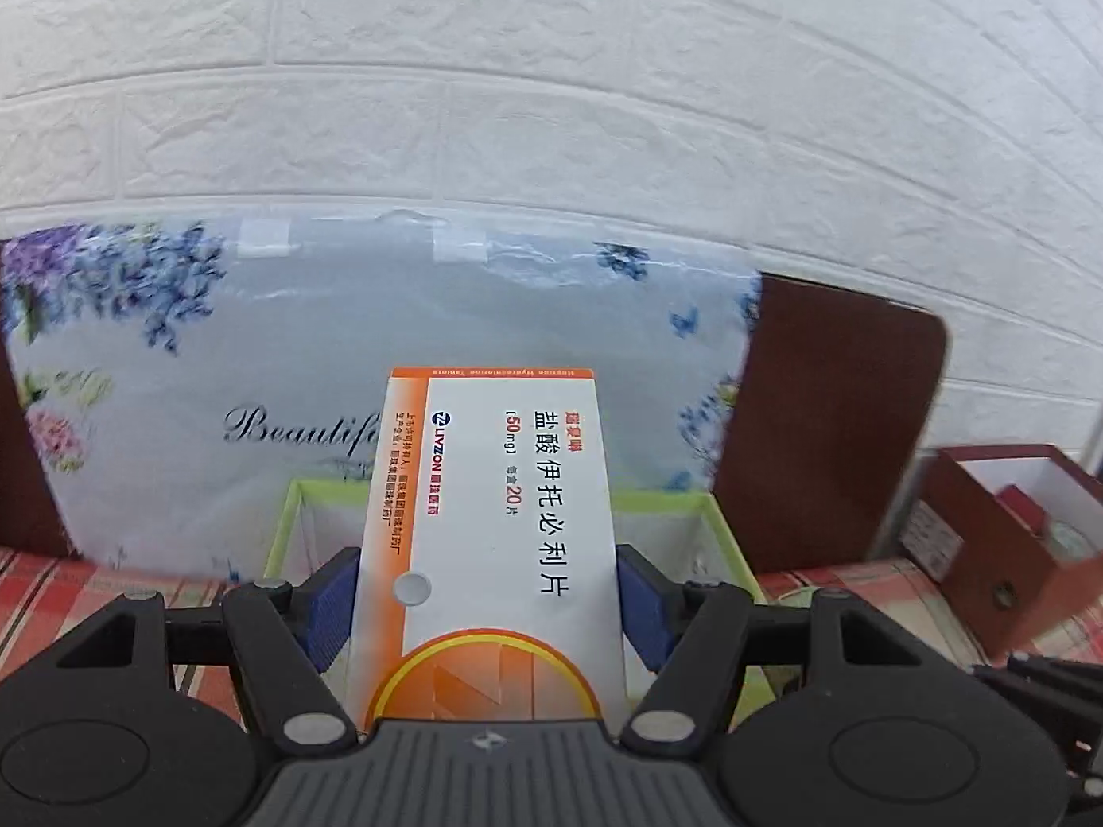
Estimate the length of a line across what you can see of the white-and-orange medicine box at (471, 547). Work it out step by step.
True span ≈ 6.3 cm
Edges: (362, 549), (614, 546)
Apparent span = √((614 − 362)² + (549 − 546)²) = 252 px
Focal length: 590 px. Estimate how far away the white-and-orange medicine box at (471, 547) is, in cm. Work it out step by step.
Depth = focal length × true span / apparent span = 590 × 6.3 / 252 = 14.8 cm
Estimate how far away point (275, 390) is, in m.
0.331
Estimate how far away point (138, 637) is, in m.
0.075
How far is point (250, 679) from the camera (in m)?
0.069
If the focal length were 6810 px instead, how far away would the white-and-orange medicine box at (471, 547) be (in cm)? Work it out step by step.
Depth = focal length × true span / apparent span = 6810 × 6.3 / 252 = 170.2 cm
